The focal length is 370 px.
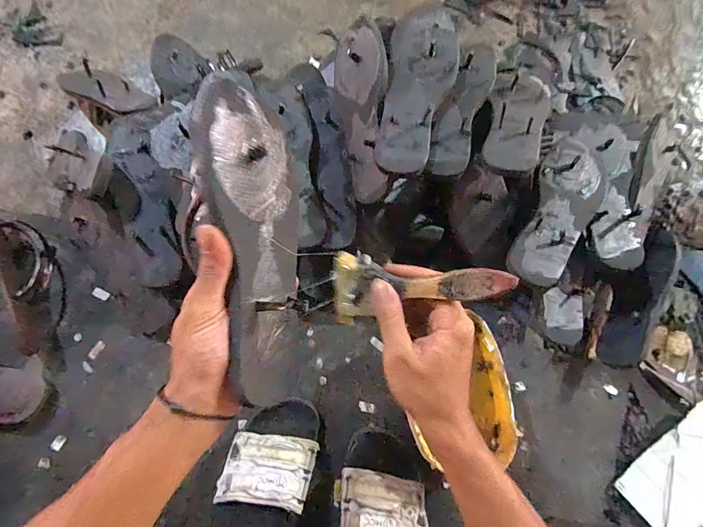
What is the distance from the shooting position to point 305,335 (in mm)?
553

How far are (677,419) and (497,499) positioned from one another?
0.459 metres

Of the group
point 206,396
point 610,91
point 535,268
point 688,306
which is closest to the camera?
point 206,396

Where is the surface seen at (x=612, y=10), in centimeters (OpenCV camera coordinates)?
(54.9, -53.4, 78.8)

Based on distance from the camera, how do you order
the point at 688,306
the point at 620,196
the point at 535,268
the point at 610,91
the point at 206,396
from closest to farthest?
the point at 206,396, the point at 535,268, the point at 620,196, the point at 688,306, the point at 610,91

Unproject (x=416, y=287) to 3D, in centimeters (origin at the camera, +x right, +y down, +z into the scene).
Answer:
(5.3, 1.9, 30.3)

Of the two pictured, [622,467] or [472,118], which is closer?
[472,118]

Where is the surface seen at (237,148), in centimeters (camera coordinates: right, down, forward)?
(-8.2, -8.3, 26.9)

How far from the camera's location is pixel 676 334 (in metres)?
0.598

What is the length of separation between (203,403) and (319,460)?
0.304m

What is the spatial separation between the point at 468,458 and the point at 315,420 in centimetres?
29.2

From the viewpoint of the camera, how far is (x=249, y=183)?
27.7cm

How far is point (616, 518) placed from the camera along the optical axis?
51.5 centimetres

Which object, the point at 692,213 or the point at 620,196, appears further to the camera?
the point at 692,213

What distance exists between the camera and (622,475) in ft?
1.767

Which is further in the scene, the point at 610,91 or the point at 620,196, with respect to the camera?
the point at 610,91

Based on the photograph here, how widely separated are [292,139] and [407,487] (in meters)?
0.476

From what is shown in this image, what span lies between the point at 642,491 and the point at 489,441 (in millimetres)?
245

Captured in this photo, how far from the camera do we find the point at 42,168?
61.4 cm

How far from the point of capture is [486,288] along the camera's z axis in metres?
0.274

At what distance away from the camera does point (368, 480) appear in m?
0.467

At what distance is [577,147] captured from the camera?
54.0 centimetres

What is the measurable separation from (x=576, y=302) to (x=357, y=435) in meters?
0.351
